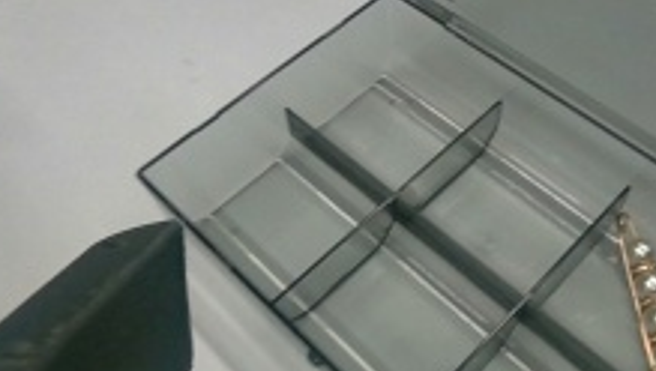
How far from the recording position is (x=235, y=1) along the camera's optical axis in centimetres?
33.7

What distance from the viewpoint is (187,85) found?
0.310 m

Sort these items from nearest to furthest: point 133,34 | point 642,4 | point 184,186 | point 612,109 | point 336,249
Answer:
1. point 336,249
2. point 184,186
3. point 612,109
4. point 642,4
5. point 133,34

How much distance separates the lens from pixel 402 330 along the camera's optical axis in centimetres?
22.8

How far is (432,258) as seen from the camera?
241 mm

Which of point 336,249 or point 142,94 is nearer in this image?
point 336,249

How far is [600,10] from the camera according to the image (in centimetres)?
30.0

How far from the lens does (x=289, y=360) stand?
0.230 meters

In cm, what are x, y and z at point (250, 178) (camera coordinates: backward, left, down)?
(-27.3, 3.1, -0.3)

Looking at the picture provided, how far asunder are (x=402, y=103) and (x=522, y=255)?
0.088m

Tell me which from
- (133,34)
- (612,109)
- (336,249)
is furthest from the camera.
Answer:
(133,34)

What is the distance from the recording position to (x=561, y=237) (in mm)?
238

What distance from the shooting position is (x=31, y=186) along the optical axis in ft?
0.946

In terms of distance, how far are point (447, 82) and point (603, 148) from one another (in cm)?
7.6

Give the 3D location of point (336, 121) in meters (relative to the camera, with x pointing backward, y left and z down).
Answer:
(-0.284, -0.005, -0.028)

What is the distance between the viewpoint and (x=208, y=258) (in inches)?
10.14

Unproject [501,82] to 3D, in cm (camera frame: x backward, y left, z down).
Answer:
(-27.0, -7.3, -4.3)

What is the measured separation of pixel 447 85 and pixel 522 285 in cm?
10.0

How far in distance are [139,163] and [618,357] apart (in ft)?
0.676

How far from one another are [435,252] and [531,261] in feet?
0.117

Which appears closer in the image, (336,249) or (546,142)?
(336,249)

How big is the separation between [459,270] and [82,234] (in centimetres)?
15.1

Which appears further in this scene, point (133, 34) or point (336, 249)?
point (133, 34)
